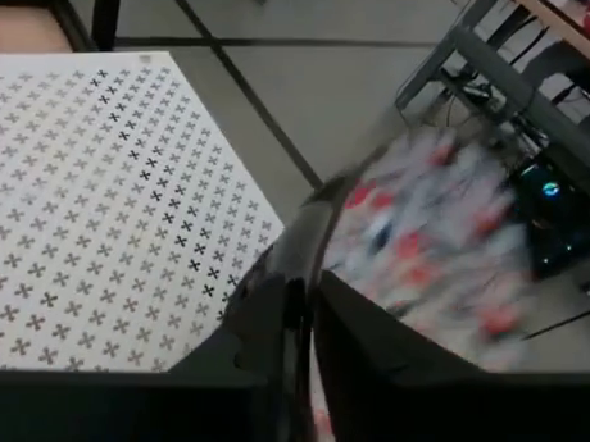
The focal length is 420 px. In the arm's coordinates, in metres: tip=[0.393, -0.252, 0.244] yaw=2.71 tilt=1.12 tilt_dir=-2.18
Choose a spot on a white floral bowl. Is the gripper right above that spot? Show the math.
White floral bowl: pixel (432, 240)
Where the gripper would land: (294, 287)
Error right in the image ~ 0.069 m
Error up in the image ~ 0.045 m
Image right, in the arm's axes = (cos(yaw), sin(yaw)) = (cos(2.71), sin(2.71)) = (-0.908, 0.418)
Image up, in the arm's axes = (-sin(yaw), cos(yaw)) = (-0.418, -0.908)
Move = error right * image right + error up * image up = 0.069 * (-0.908, 0.418) + 0.045 * (-0.418, -0.908) = (-0.081, -0.012) m
New position = tip + move = (0.393, -0.252) + (-0.081, -0.012) = (0.312, -0.264) m
Distance to move = sqrt((-0.081)**2 + (-0.012)**2) = 0.082 m
Lined up (within 0.02 m)? 0.082 >= 0.02, so no
